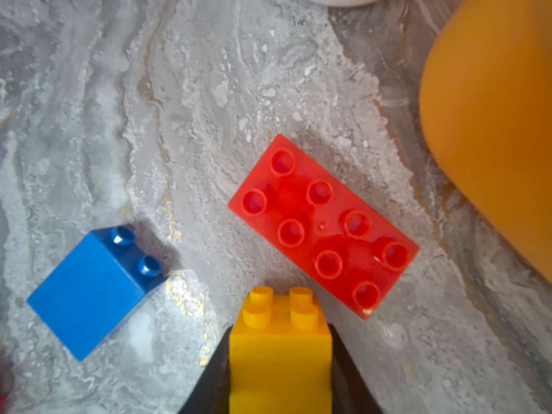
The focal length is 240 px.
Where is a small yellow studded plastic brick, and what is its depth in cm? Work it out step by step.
Pixel: (279, 337)
Endpoints: (229, 352), (331, 352)
Span in the image = 331 − 229 = 102 px
Actual span ≈ 3.2 cm
Depth = focal length × actual span / span in the image = 240 × 3.2 / 102 = 7.5 cm
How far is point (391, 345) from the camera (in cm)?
10.3
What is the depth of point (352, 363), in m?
0.07
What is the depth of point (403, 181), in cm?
10.1
